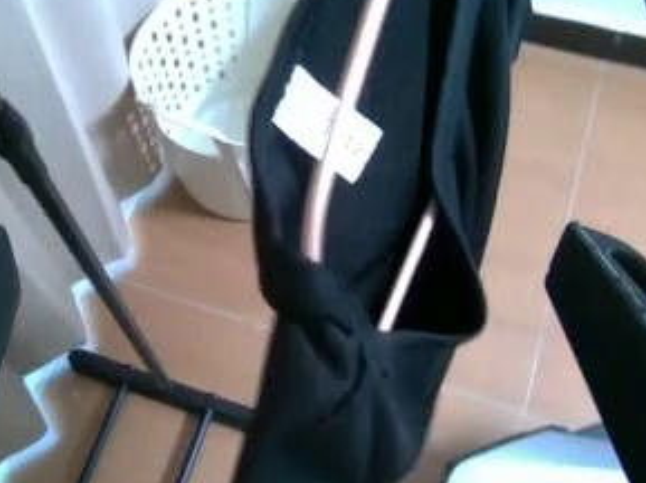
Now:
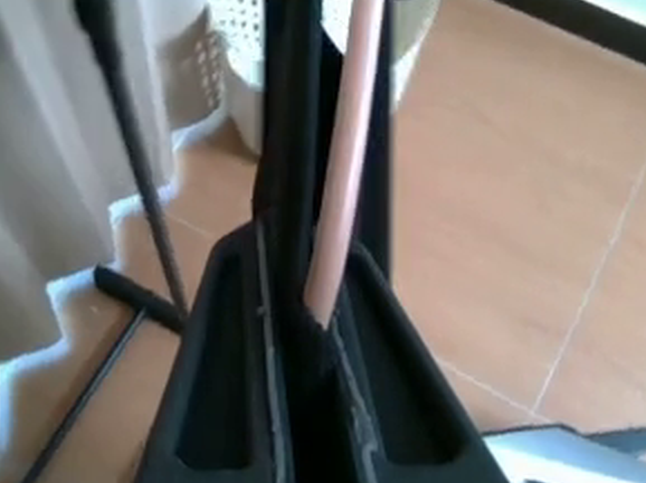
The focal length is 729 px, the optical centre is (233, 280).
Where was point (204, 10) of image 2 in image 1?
[129, 81]
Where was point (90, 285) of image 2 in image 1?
[67, 369]
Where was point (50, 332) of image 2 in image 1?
[36, 426]
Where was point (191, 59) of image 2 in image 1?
[125, 130]
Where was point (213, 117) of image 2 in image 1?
[158, 180]
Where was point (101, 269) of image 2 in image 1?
[75, 352]
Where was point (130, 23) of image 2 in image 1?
[51, 125]
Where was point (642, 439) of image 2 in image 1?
hidden
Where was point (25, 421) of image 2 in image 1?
out of view
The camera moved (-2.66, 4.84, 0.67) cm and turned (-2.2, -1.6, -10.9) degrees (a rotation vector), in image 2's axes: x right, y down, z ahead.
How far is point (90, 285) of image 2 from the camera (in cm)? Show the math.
Same point in image 1: (67, 369)
Lens distortion: small
Without the rotation = (67, 369) rotated by (2.2, 1.6, 10.9) degrees = (78, 310)
Parallax in y = 310 - 285 = 25 px
Pixels from centre = 310 - 280 = 30 px
Depth = (focal length * move down - pixels from centre * move ahead) / parallax = (729 * 4.84 - 30 * 0.67) / 25 = (3528.36 - 20.1) / 25 = 3508.26 / 25 = 140.3 cm
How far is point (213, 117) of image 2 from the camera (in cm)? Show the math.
Same point in image 1: (158, 180)
Lens distortion: small
Without the rotation = (158, 180) rotated by (2.2, 1.6, 10.9) degrees = (201, 141)
Parallax in y = 141 - 117 = 24 px
Pixels from centre = 141 - 280 = -139 px
Depth = (focal length * move down - pixels from centre * move ahead) / parallax = (729 * 4.84 - (-139) * 0.67) / 24 = (3528.36 - (-93.13)) / 24 = 3621.49 / 24 = 150.9 cm
